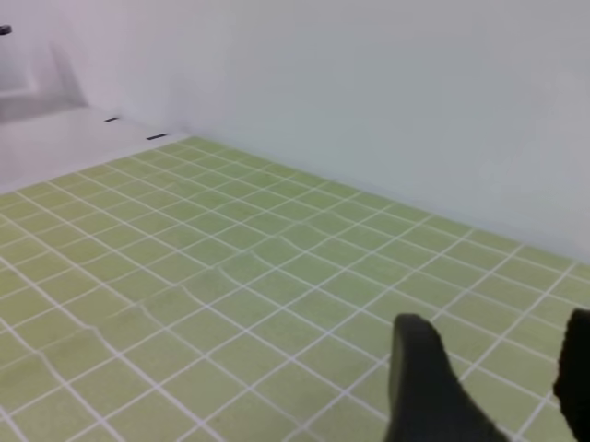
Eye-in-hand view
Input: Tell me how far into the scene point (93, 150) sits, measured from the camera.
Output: 85 cm.
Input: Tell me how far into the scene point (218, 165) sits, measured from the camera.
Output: 74 cm.
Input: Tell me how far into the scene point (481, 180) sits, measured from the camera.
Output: 55 cm.
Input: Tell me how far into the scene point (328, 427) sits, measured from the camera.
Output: 33 cm.
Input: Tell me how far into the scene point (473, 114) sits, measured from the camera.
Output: 53 cm.
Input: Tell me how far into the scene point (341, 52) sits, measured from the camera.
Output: 61 cm.
